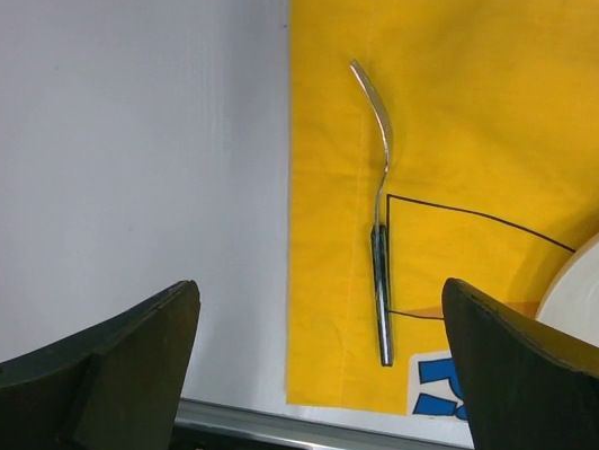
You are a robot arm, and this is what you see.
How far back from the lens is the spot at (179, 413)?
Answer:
Its depth is about 38.6 centimetres.
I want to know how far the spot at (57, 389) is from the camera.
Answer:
7.2 centimetres, roughly.
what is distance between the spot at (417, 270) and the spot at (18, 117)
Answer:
Somewhere around 27.2 centimetres.
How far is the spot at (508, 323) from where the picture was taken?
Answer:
It's about 9.8 centimetres away.
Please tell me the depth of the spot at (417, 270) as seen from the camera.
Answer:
The camera is 28.8 centimetres from the spot at (417, 270).
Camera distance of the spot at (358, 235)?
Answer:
About 28.3 centimetres.
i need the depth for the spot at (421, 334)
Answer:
Approximately 31.2 centimetres.
